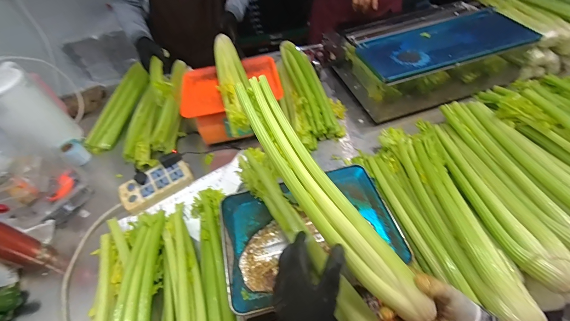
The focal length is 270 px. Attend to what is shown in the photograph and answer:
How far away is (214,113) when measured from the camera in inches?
30.11

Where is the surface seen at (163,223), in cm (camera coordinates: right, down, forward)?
(-28.2, 14.5, 62.4)

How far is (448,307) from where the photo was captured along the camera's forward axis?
0.34 metres

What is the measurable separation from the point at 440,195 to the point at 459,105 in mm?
292

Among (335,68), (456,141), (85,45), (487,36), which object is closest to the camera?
(456,141)

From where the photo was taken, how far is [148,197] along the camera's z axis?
690 mm

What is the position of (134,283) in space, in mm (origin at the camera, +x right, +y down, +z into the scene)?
(-288, 236, 514)

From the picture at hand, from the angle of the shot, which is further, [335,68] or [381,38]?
[335,68]

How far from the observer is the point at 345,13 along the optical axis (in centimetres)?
98.3

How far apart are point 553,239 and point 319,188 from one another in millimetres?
399

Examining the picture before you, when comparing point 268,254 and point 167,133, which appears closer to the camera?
point 268,254

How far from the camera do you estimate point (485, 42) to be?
0.75 m

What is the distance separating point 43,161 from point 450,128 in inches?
42.43

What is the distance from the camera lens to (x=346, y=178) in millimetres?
590

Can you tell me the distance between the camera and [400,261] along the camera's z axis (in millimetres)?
349

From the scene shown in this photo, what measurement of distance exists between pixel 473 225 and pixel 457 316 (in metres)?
0.20

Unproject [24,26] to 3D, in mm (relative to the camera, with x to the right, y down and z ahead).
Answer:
(-916, -473, 948)

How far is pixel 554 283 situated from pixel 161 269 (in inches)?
27.71

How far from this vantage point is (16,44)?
949mm

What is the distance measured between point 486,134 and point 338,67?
1.666 ft

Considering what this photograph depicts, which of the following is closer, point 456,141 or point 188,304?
point 188,304

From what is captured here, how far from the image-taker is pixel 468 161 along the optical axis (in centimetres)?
60.3

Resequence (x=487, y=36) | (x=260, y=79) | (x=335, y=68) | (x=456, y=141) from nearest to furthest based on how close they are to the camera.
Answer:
(x=260, y=79)
(x=456, y=141)
(x=487, y=36)
(x=335, y=68)
